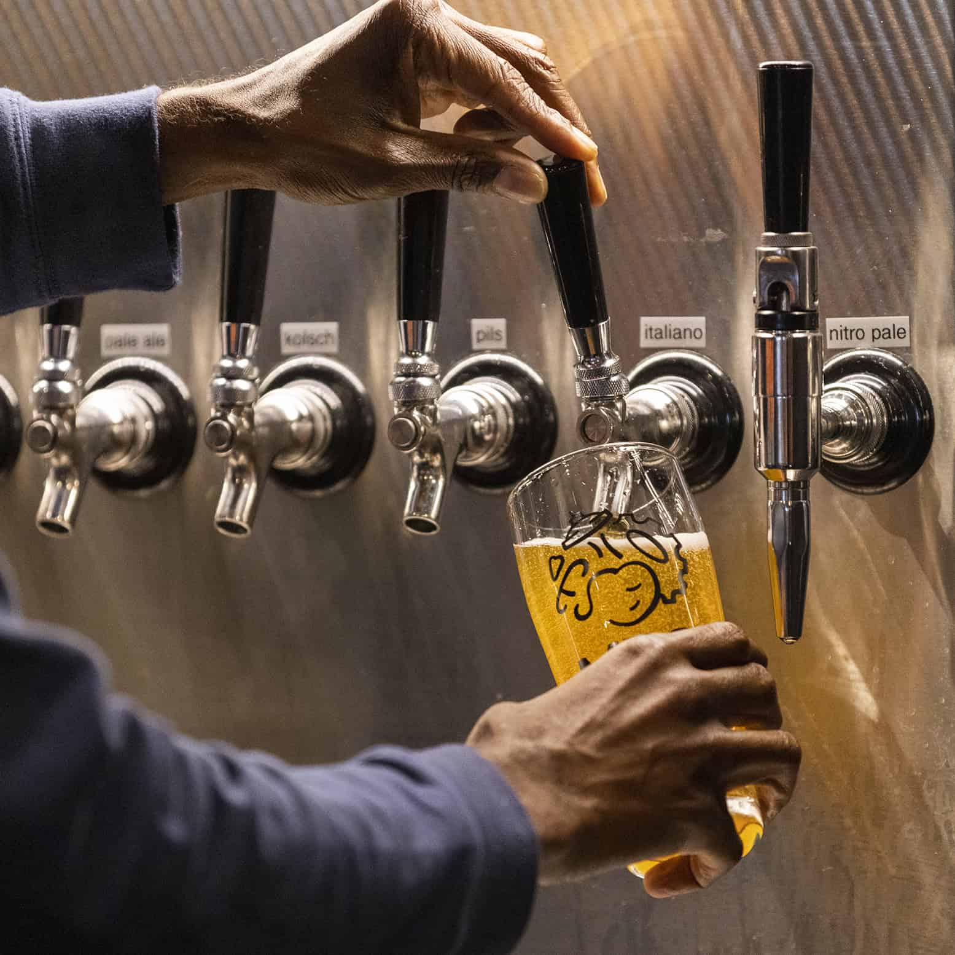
Q: distance between the chrome faucet body at pixel (x=787, y=413) and the beer tap at pixel (x=791, y=371) (cm)?
A: 1.7 centimetres.
Q: From the camera, how far is the chrome faucet body at pixel (x=787, y=413) (cm)?
A: 79.4 centimetres.
Q: How far are the spot at pixel (x=714, y=794) and the beer glass at pixel (x=614, y=564) from each other (cm)?
A: 10.6 centimetres.
Q: At what distance from the camera does the beer glass at pixel (x=614, y=564) appear (cm)?
A: 77.6 centimetres.
Q: Is the beer tap at pixel (x=791, y=371) less than 180 centimetres from the camera? Return a boolean.
A: True
Q: What is the distance between the camera and the spot at pixel (x=714, y=794) (cm)?
A: 71.9 centimetres.
Q: How far off is the spot at pixel (x=559, y=516) from whoever took this picture (cm)?
A: 79.8 centimetres.
